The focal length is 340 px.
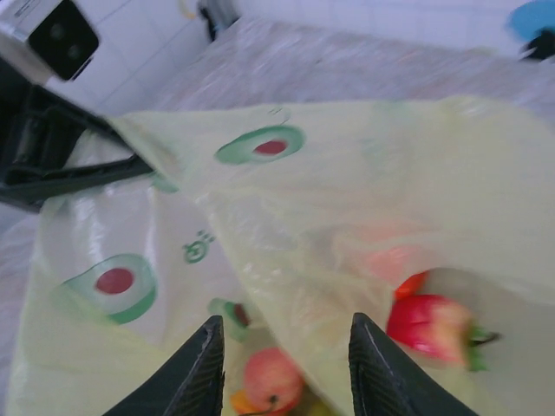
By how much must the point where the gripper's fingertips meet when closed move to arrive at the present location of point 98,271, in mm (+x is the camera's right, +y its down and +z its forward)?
(-110, 3, 104)

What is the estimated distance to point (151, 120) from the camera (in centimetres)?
20.4

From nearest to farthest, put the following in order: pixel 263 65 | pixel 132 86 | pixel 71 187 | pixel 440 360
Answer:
pixel 71 187, pixel 440 360, pixel 263 65, pixel 132 86

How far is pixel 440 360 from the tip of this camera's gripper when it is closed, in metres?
0.200

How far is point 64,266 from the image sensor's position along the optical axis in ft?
0.634

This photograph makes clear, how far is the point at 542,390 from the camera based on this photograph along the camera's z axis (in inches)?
9.23

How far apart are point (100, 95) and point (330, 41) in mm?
415

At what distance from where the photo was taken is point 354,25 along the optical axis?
0.540 m

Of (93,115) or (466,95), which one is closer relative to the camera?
(93,115)

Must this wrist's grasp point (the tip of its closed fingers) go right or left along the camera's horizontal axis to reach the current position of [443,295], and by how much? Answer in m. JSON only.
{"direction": "right", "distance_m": 0.136}

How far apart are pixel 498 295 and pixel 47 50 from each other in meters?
0.367

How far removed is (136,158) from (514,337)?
11.73 inches

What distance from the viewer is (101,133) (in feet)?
0.657

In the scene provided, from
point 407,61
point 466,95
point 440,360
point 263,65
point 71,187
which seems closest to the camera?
point 71,187

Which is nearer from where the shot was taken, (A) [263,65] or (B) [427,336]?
(B) [427,336]

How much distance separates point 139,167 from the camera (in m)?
0.199

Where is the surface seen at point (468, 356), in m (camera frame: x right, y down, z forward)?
(0.137, 0.108, 0.244)

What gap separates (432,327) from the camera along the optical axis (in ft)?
0.809

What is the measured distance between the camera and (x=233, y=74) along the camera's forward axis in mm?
570

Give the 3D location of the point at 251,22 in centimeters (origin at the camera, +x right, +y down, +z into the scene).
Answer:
(-5.7, -36.1, 65.2)

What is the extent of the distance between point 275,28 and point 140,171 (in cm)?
51.6

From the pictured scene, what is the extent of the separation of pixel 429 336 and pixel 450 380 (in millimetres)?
39

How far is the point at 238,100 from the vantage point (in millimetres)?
526

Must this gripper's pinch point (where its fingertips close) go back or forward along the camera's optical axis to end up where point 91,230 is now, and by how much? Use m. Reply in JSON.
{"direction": "forward", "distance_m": 0.102}

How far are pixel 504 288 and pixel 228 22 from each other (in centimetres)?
69.7

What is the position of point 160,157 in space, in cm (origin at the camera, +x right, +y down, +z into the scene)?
(-6.7, -2.9, 19.0)

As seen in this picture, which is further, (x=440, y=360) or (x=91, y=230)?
(x=440, y=360)
